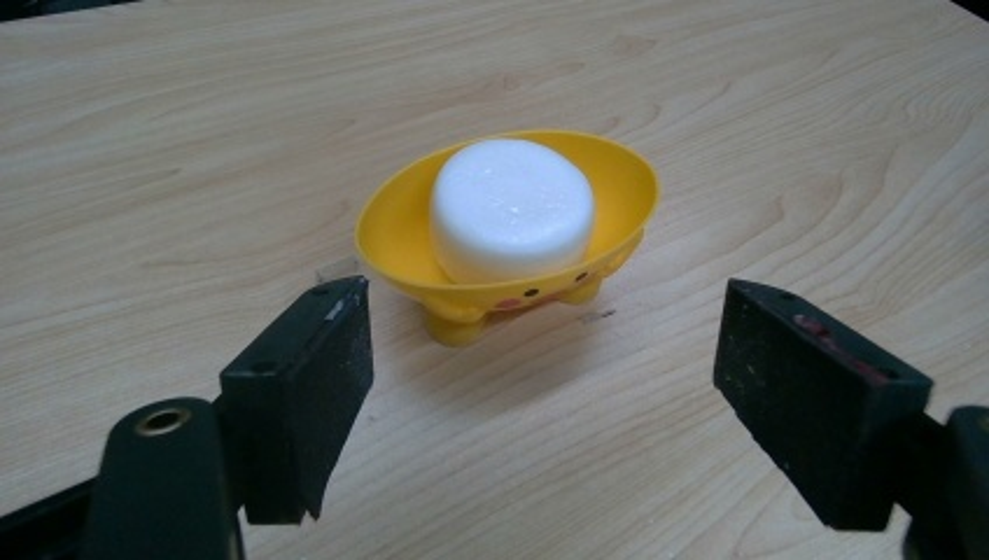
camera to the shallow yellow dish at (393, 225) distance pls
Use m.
0.207 m

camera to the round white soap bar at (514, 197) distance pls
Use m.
0.193 m

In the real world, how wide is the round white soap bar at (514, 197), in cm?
6.1 cm

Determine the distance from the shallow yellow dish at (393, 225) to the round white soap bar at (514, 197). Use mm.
52 mm

